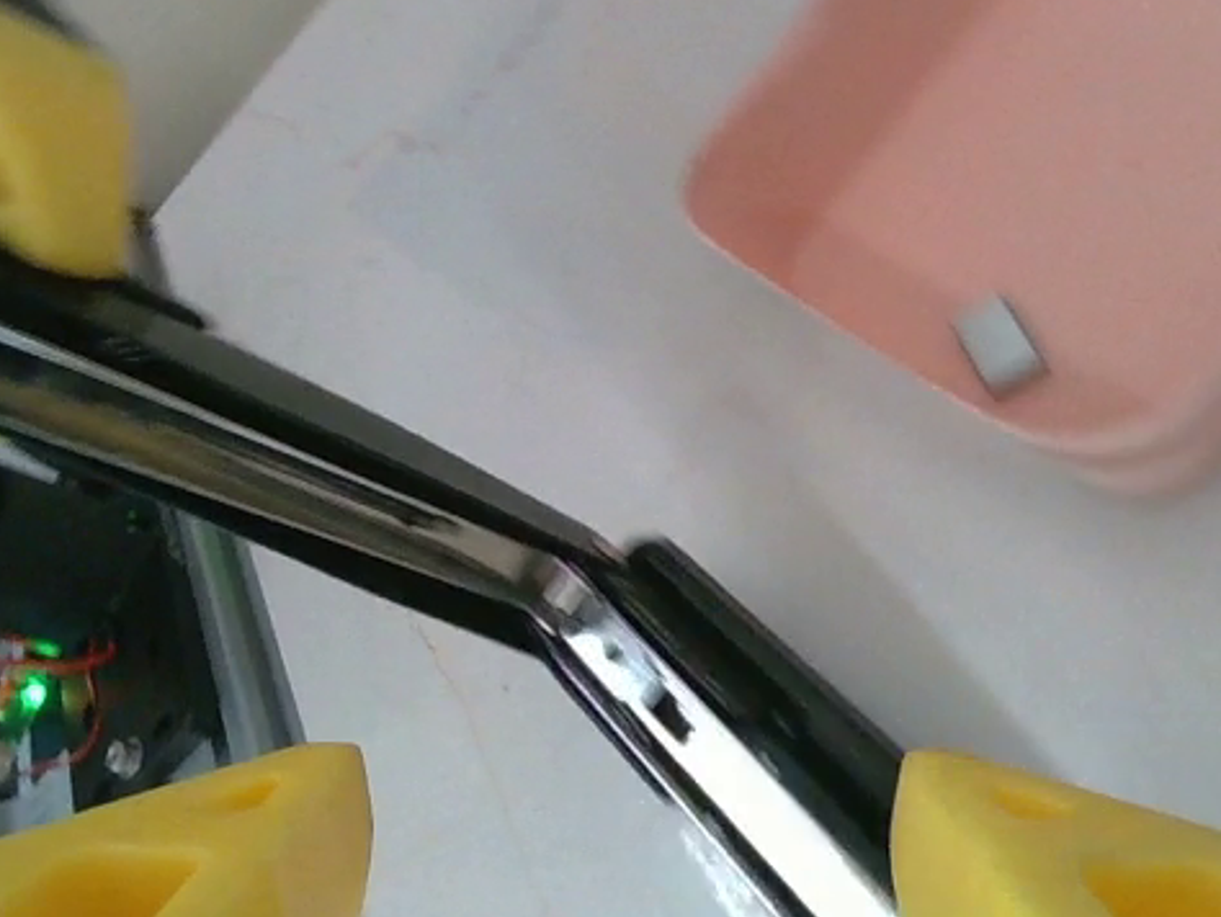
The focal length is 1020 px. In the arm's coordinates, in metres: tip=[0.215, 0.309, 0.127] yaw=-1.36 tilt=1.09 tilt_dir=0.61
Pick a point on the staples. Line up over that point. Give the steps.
Staples: pixel (998, 343)
Spot straight below the gripper: (1030, 880)
Offset right in the image ≈ 0.013 m, after correcting for the viewing angle (in raw pixels, the point is left of the landing spot)
Offset up in the image ≈ 0.105 m
Image right, in the arm's axes = (cos(yaw), sin(yaw)) = (cos(-1.36), sin(-1.36)) = (0.209, -0.978)
Image up, in the arm's axes = (-sin(yaw), cos(yaw)) = (0.978, 0.209)
Move = offset right × image right + offset up × image up = 0.013 × (0.209, -0.978) + 0.105 × (0.978, 0.209) = (0.105, 0.009) m
Target = tip + move = (0.215, 0.309) + (0.105, 0.009) = (0.320, 0.318) m
Length of the move = √(0.105² + 0.009²) = 0.105 m
Lined up before moving (within 0.02 m)? 0.105 ≥ 0.02, so no
